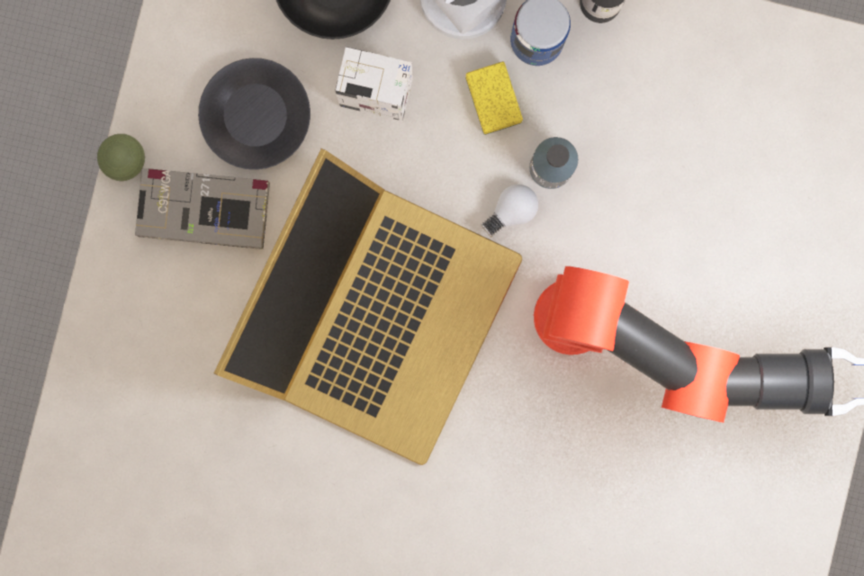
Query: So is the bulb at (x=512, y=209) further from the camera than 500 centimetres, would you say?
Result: no
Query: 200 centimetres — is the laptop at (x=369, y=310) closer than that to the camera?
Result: no
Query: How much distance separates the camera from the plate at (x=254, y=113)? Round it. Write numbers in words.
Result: two hundred eighty-one centimetres
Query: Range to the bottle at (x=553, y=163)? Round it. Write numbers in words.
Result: two hundred sixty-five centimetres
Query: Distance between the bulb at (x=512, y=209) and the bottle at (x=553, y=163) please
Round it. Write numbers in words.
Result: thirteen centimetres
